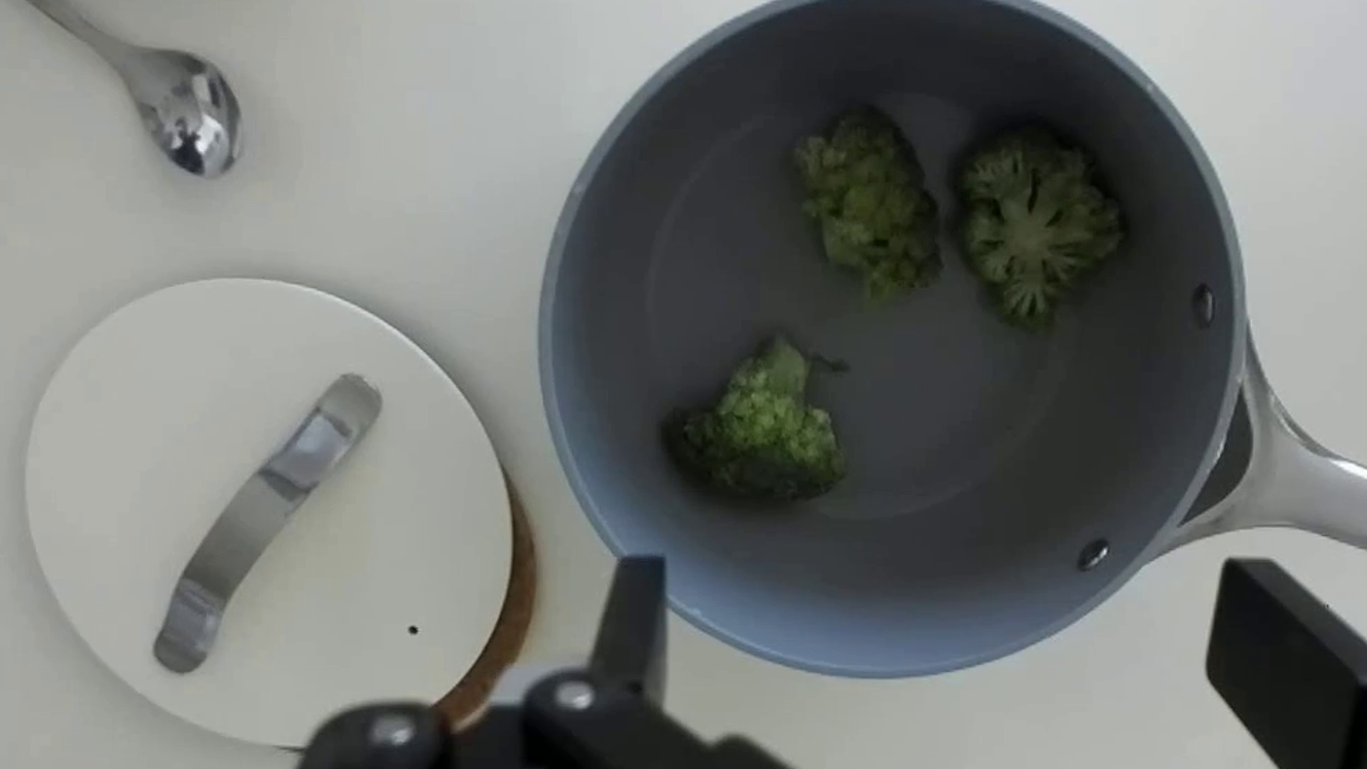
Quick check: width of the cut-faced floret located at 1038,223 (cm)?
About 5.0 cm, judging by the image.

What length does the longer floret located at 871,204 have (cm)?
Roughly 6.3 cm.

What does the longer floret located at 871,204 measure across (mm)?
I'd say 40 mm.

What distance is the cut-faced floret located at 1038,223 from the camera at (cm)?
I'd estimate 35.4 cm.

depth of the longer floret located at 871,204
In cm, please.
Somewhere near 33.9 cm.

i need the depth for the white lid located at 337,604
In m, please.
The camera is 0.424 m from the white lid located at 337,604.

